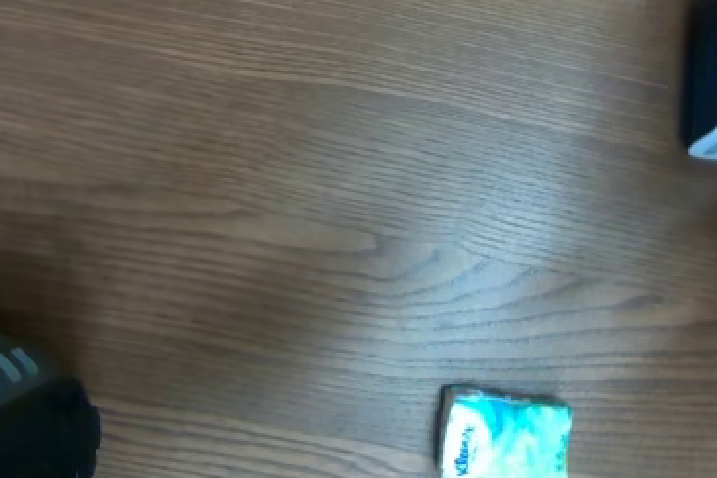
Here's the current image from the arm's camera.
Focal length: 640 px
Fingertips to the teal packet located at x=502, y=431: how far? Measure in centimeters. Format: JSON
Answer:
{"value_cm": 29.2}
